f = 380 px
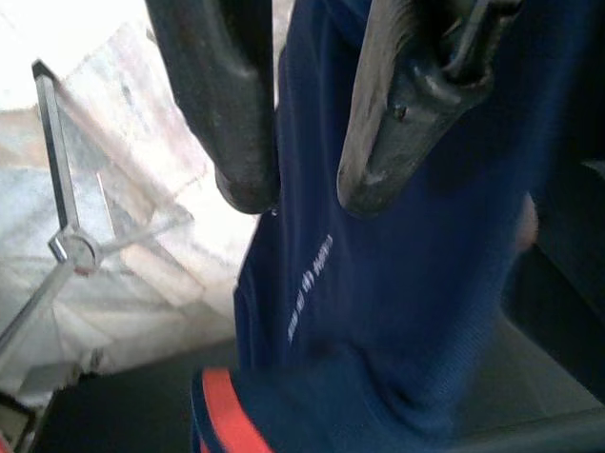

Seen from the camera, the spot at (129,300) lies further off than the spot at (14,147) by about 34.1 cm.
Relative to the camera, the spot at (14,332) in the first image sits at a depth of 47.7 cm.
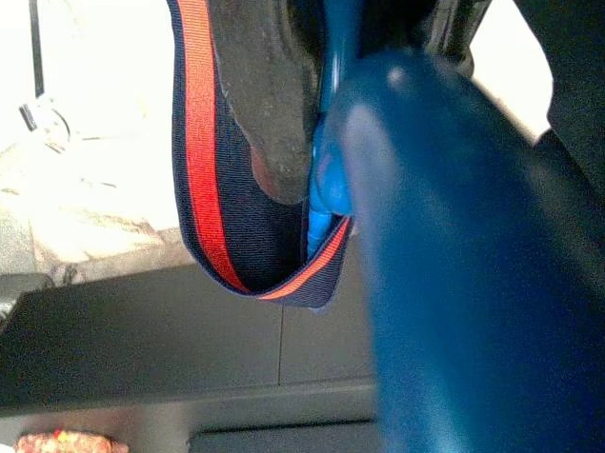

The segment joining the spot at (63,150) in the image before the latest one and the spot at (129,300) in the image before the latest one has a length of 60.0 cm.
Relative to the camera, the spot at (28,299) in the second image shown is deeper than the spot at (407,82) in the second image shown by 91.0 cm.
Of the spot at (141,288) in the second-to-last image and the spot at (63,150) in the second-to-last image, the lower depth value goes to the spot at (63,150) in the second-to-last image.
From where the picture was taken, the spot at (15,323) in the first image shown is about 48.5 cm away.
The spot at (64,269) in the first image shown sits 56.9 cm from the camera.
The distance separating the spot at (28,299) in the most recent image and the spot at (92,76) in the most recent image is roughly 60.1 cm.
